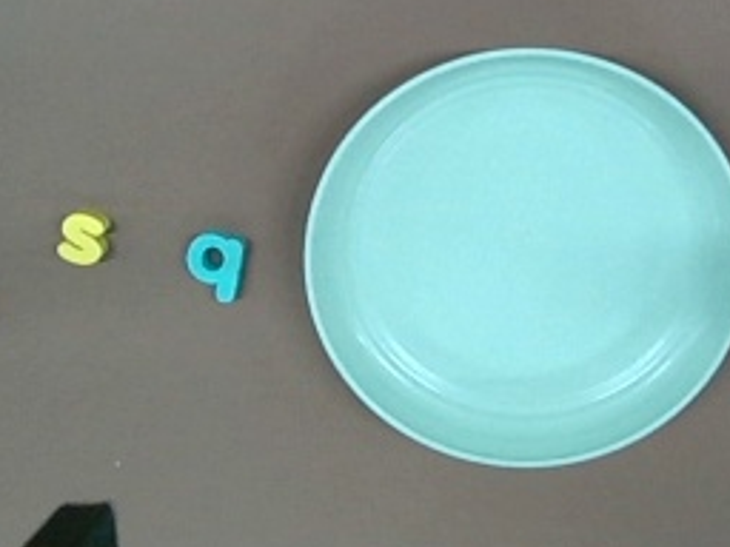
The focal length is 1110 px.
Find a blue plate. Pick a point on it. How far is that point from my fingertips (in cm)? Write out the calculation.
Where the fingertips would meet: pixel (450, 537), depth ≈ 16.4 cm
Blue plate: pixel (531, 223), depth ≈ 50.8 cm
Forward = object depth - fingertip depth = 50.8 - 16.4 = 34.4 cm
Right of the fingertips ≈ 1.5 cm
Down from the fingertips ≈ -1.9 cm
Straight-line distance = √(forward² + right² + down²) = √(34.4² + 1.5² + (-1.9)²) = 34.5 cm
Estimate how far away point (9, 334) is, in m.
0.52
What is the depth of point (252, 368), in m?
0.53
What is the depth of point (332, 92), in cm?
49.5
